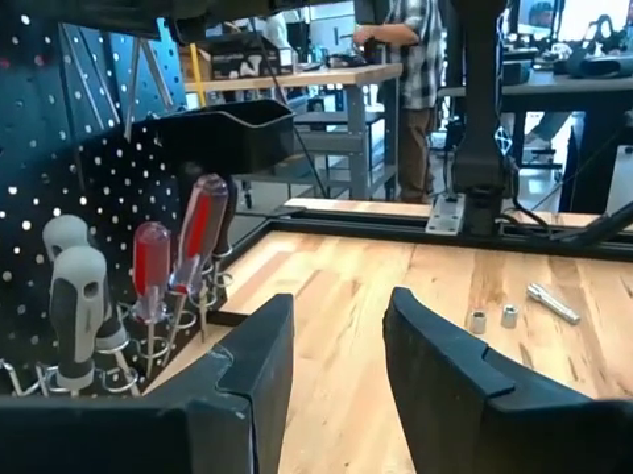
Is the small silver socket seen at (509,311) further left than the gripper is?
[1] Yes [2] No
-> 2
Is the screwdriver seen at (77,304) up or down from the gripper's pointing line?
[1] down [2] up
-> 1
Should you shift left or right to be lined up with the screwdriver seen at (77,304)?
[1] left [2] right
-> 1
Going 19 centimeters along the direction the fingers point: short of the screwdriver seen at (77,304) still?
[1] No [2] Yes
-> 1
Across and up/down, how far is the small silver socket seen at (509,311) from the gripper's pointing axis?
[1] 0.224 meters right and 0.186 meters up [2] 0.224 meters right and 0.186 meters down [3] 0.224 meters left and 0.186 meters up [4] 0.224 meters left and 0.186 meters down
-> 2
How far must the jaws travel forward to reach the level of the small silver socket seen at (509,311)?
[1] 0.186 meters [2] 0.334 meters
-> 2
